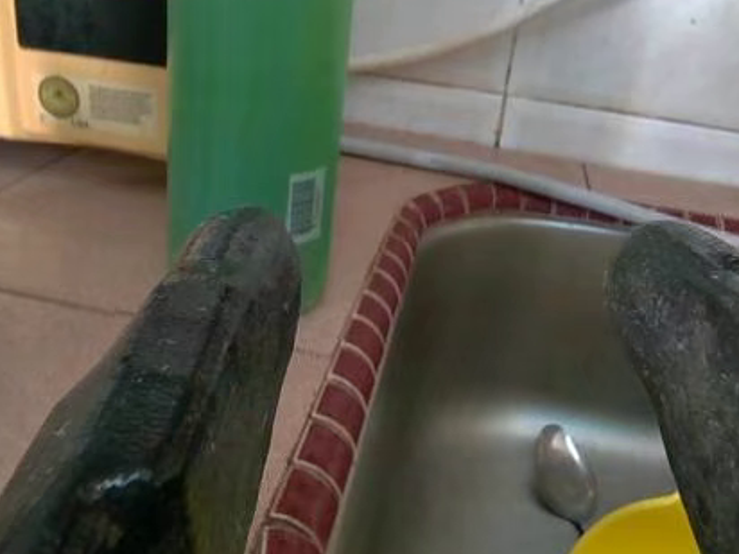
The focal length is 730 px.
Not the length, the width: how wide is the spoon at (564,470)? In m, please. 0.036 m
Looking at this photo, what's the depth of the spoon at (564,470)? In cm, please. 40.7 cm
